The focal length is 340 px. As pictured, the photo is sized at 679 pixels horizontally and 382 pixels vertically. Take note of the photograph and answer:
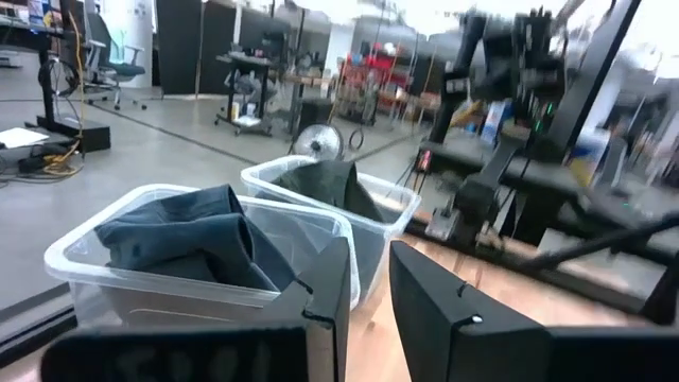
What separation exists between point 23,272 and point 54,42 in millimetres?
1964

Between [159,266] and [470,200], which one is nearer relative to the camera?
[159,266]

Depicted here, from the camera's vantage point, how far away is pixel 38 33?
251.3cm

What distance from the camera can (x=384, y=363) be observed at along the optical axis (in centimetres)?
42.5

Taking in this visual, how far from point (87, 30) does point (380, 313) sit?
18.668ft

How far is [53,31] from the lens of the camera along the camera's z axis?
8.185 feet

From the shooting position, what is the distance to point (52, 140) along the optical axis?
9.244 ft

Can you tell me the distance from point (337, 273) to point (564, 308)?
0.702 meters

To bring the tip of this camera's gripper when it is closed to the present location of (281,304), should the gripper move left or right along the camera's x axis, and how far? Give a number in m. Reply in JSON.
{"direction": "left", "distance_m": 0.022}

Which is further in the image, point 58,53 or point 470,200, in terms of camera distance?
point 58,53

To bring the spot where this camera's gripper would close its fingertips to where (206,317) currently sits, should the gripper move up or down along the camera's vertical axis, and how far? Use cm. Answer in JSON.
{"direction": "down", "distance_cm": 10.1}

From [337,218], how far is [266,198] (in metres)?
0.137

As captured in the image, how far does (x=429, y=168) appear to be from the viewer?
1133 millimetres

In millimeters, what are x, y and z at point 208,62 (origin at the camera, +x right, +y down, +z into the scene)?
(-1969, -1940, 5017)

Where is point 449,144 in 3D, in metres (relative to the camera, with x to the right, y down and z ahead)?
(0.356, -0.164, 1.143)

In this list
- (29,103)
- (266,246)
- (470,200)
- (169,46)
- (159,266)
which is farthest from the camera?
(169,46)

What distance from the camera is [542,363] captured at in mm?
39

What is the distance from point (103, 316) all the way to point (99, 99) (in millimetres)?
5571

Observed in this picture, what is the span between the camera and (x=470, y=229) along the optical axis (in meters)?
0.751

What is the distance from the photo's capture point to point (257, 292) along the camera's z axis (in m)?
0.323

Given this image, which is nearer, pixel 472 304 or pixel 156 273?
pixel 472 304

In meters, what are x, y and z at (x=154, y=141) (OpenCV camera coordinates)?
(-2.061, -0.575, 3.738)

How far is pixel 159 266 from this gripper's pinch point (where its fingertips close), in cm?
26.4

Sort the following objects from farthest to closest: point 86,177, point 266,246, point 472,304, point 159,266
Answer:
point 86,177 > point 266,246 > point 159,266 > point 472,304

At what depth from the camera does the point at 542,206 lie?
998 millimetres

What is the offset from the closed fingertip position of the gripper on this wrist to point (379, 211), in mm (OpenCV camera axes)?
(54, 12, 493)

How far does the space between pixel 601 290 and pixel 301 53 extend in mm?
4608
